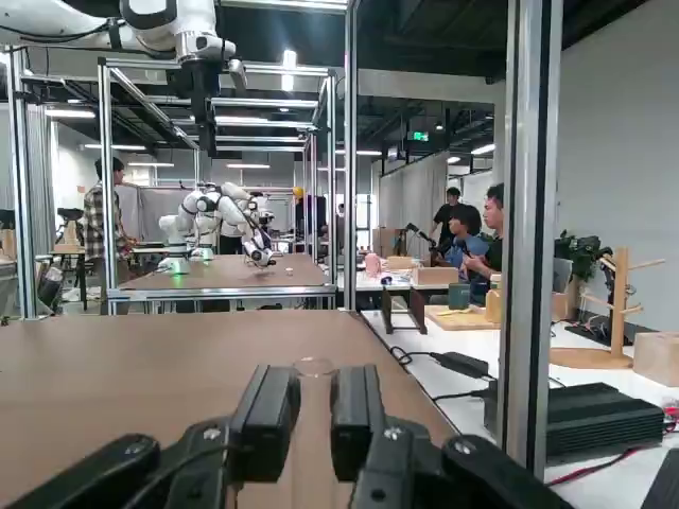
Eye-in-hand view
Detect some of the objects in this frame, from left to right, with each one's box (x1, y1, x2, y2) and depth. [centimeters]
- cardboard box: [372, 228, 402, 258], 636.6 cm
- cardboard box: [386, 256, 416, 270], 293.3 cm
- cardboard box: [413, 267, 459, 285], 249.0 cm
- wooden tray: [425, 305, 500, 331], 143.0 cm
- green cup: [448, 283, 470, 310], 162.5 cm
- black power supply box: [484, 381, 664, 462], 61.2 cm
- wooden mug rack: [550, 247, 665, 369], 104.8 cm
- cardboard box: [633, 332, 679, 387], 92.5 cm

